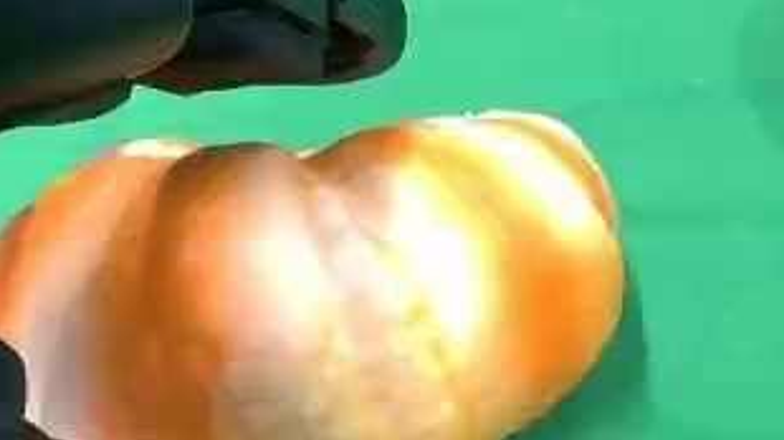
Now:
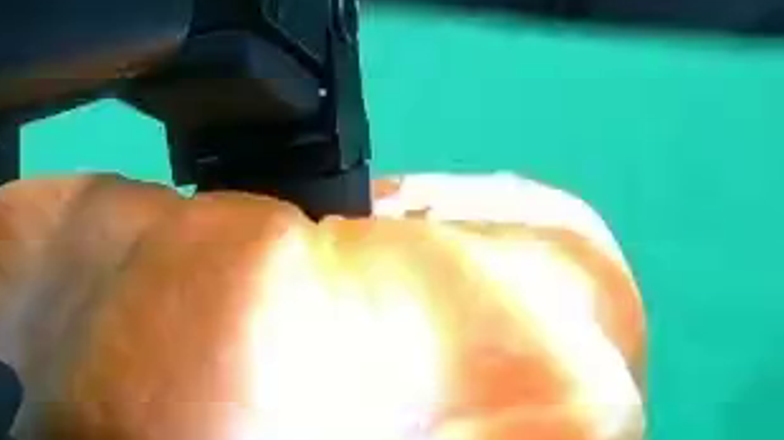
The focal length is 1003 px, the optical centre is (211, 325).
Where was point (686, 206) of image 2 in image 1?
out of view
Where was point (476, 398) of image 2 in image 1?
moved
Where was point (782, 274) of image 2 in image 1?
out of view
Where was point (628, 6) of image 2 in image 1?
out of view
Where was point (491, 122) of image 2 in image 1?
out of view
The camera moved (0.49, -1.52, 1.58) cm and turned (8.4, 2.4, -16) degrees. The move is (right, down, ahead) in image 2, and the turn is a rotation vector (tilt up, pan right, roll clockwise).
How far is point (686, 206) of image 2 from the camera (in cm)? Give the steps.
Match in image 1: out of view, so can't triangulate
Estimated depth ≈ 30.9 cm
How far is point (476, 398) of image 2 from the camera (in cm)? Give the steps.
Match in image 1: it moved, so can't triangulate
Estimated depth ≈ 12.1 cm
